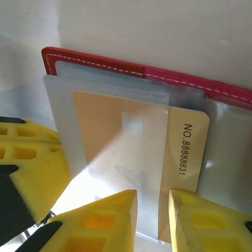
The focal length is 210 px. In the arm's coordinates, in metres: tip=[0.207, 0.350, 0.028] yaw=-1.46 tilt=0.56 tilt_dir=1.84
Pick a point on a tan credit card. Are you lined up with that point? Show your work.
Tan credit card: pixel (186, 152)
Spot straight below the gripper: (156, 195)
Error right in the picture ≈ 0.010 m
Error up in the picture ≈ 0.030 m
Picture right, in the arm's axes = (cos(yaw), sin(yaw)) = (cos(-1.46), sin(-1.46)) = (0.111, -0.994)
Picture up, in the arm's axes = (-sin(yaw), cos(yaw)) = (0.994, 0.111)
Move = error right × picture right + error up × picture up = 0.010 × (0.111, -0.994) + 0.030 × (0.994, 0.111) = (0.031, -0.007) m
Goal = tip + move = (0.207, 0.350) + (0.031, -0.007) = (0.238, 0.343) m
Distance to move = √(0.031² + (-0.007)²) = 0.032 m
Lined up (within 0.02 m)? 0.032 ≥ 0.02, so no
